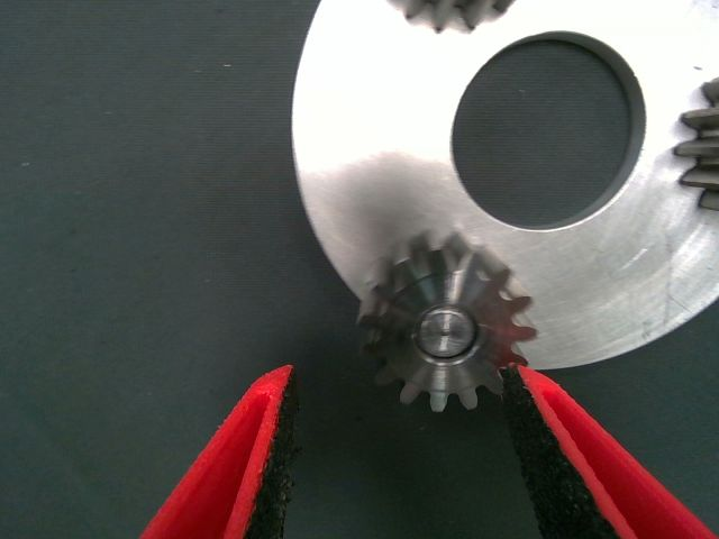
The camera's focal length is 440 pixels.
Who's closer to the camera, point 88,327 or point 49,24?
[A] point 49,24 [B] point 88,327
A
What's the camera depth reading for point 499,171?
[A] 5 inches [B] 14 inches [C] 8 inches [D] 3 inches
A
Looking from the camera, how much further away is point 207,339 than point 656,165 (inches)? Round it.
1 inch.
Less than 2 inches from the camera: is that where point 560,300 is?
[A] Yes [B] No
B
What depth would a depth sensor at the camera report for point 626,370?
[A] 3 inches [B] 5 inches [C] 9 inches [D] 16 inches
B
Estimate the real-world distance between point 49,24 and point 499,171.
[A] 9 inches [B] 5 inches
B
